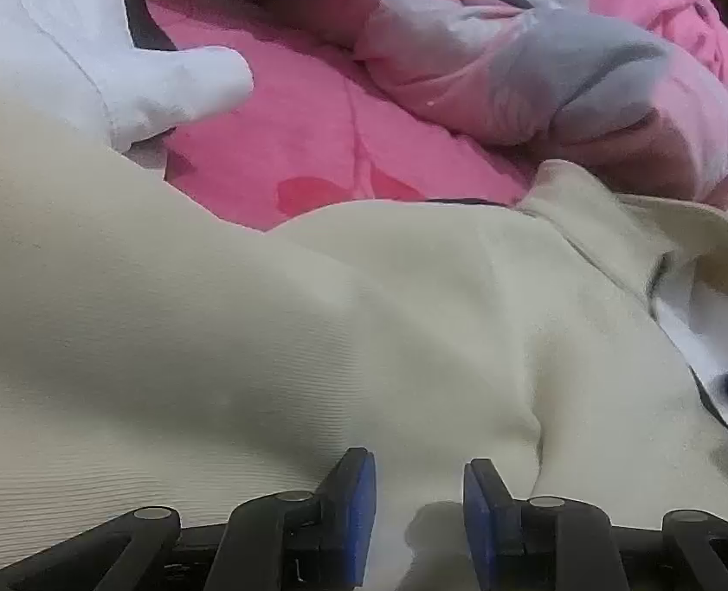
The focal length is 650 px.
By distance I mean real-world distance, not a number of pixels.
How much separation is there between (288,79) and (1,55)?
0.259 meters

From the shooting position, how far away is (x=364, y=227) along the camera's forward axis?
0.215m

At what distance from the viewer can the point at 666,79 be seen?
37.8cm

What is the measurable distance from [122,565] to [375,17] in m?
0.429

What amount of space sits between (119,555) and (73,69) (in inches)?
5.07

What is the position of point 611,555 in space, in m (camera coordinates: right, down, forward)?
(0.033, 0.035, 0.079)

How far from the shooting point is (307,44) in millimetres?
451

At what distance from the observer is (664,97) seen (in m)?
0.373

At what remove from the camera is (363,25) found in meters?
0.443

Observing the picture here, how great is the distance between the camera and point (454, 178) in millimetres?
382

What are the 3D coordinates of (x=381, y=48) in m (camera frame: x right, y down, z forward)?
(0.010, -0.177, 0.441)

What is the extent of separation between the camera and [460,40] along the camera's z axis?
42.3cm

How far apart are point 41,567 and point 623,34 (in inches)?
17.77

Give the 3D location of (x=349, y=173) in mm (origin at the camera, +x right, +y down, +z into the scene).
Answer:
(-8, -59, 312)

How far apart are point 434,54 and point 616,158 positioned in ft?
0.474

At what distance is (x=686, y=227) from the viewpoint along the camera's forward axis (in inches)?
15.41

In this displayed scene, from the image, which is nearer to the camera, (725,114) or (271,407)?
(271,407)

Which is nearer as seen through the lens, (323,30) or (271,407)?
(271,407)

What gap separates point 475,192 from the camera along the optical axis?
0.385 meters

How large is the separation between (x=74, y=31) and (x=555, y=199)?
0.276 m
